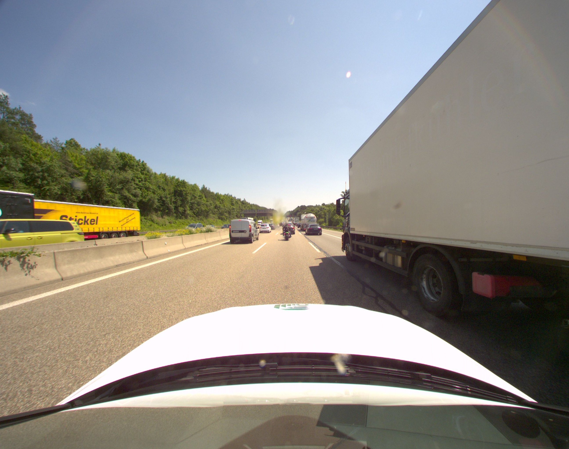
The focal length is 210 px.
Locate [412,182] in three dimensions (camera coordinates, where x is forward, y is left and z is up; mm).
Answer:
(3928, -2282, 740)

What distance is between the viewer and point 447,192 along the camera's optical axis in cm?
304

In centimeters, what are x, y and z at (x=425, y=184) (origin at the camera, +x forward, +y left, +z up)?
(353, -228, 63)

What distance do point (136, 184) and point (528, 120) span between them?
202ft

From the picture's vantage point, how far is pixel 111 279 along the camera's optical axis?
237 inches

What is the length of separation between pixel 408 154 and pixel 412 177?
467mm

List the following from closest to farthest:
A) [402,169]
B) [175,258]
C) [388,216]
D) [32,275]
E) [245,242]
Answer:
[402,169]
[388,216]
[32,275]
[175,258]
[245,242]

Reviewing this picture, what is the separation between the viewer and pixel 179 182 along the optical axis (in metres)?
69.5

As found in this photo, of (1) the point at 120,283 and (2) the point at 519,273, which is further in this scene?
(1) the point at 120,283

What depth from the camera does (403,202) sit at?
425cm

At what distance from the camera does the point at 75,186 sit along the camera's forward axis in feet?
118

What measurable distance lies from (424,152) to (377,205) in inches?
80.9

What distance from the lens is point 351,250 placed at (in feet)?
27.2

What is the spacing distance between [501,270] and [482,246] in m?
0.41

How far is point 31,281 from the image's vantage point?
528 centimetres

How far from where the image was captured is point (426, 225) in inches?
138

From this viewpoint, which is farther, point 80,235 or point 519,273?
point 80,235

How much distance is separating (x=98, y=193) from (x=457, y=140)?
54.3m

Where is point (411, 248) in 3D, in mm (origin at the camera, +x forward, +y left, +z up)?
(4285, -2484, -498)

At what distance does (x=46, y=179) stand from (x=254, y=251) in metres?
41.4

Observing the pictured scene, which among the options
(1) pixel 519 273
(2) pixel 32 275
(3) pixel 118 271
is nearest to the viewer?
(1) pixel 519 273

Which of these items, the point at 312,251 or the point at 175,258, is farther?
the point at 312,251

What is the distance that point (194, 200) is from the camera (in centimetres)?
7988
